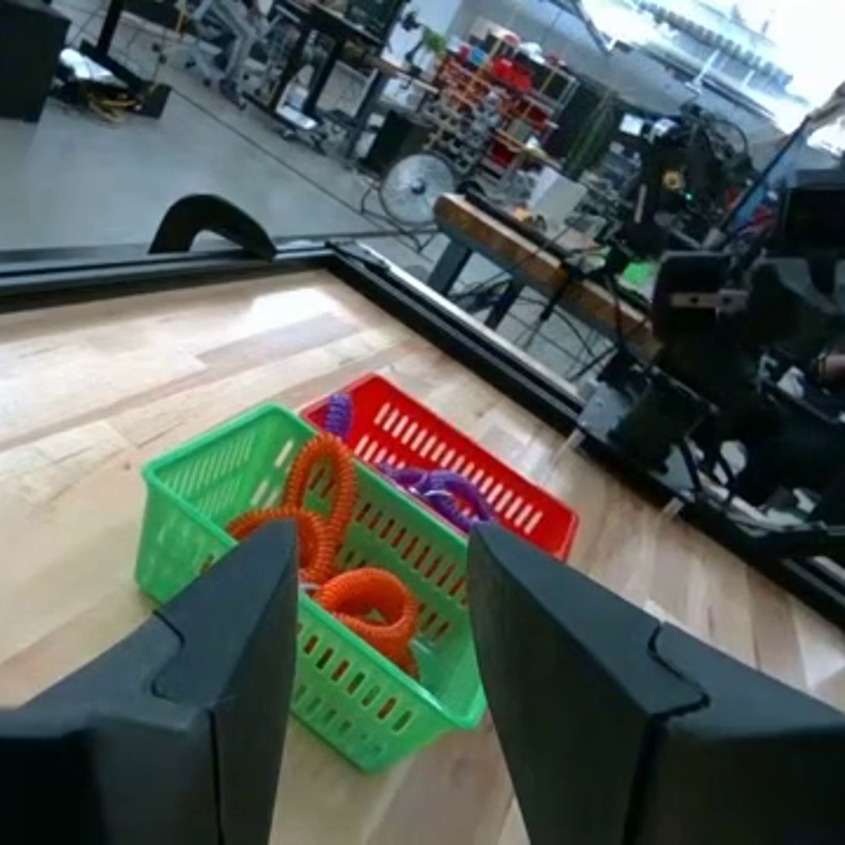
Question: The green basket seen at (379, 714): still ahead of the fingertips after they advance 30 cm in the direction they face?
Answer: No

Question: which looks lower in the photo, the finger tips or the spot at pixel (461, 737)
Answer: The spot at pixel (461, 737)

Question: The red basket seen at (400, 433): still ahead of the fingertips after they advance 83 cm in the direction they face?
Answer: No

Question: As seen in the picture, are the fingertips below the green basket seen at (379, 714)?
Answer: No

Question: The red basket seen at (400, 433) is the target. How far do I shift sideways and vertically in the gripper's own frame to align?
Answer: Right 3.1 cm, then down 10.4 cm

